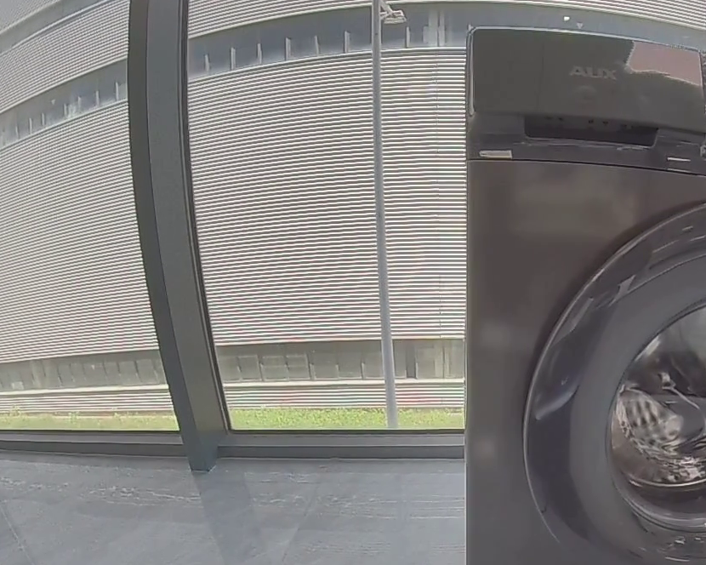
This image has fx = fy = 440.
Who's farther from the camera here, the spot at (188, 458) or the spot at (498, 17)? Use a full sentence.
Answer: Comparing how far the spot at (188, 458) and the spot at (498, 17) are from the camera, the farther is the spot at (188, 458).
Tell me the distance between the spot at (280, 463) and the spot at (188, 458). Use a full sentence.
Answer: As the crow flies, the spot at (280, 463) to the spot at (188, 458) is 0.288 m.
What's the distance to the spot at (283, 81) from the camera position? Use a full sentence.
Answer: Measured from the camera, the spot at (283, 81) is 1.214 m away.
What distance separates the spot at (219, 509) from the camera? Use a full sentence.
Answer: The spot at (219, 509) has a depth from the camera of 1.070 m.
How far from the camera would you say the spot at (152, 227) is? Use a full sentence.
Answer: The spot at (152, 227) appears at a camera distance of 1.187 m.
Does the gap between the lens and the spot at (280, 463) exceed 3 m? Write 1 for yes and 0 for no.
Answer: 0
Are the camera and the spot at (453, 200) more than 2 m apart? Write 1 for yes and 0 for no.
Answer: 0
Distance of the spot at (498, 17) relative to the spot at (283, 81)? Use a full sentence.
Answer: The Euclidean distance from the spot at (283, 81) to the spot at (498, 17) measures 0.568 m.
